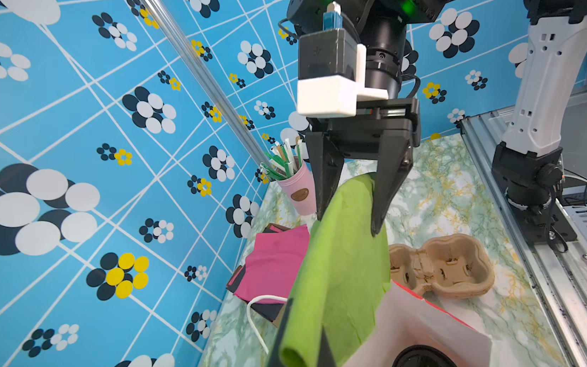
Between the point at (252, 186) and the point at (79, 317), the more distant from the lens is the point at (252, 186).
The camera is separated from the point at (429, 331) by 31 centimetres.
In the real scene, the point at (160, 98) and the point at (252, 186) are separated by 43 centimetres, point to point.
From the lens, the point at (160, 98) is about 68 centimetres away.
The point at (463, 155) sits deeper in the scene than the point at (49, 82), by 16 centimetres.
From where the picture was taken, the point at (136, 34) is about 64 centimetres away.
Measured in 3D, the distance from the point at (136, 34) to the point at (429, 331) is 89 centimetres.
